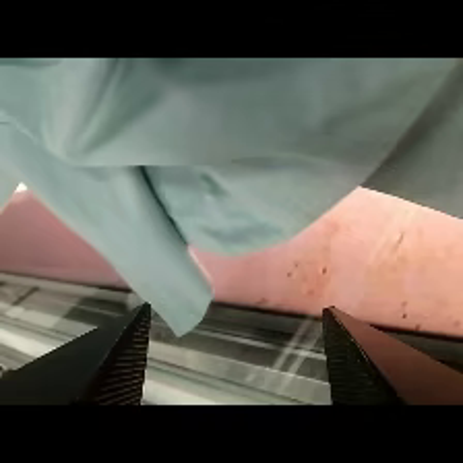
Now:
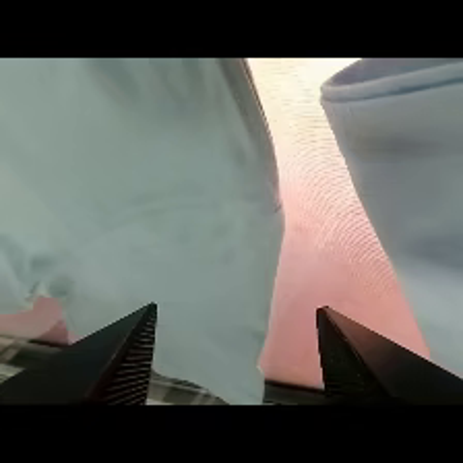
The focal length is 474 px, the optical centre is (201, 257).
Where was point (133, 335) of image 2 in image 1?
on the gripper
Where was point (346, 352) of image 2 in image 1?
on the gripper
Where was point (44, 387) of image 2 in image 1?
on the gripper
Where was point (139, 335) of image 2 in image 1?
on the gripper
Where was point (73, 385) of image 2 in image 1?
on the gripper
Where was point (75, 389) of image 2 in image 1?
on the gripper
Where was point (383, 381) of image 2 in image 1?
on the gripper
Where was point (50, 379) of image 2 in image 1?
on the gripper
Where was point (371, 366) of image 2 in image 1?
on the gripper
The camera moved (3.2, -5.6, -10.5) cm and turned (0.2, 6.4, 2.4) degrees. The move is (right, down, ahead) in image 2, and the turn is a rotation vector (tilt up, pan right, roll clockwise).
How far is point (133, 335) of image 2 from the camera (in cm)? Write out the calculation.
Same point in image 1: it moves with the camera, so can't triangulate
Depth by eye ≈ 14.0 cm
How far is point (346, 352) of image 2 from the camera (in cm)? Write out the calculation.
Same point in image 1: it moves with the camera, so can't triangulate
Depth by eye ≈ 13.5 cm
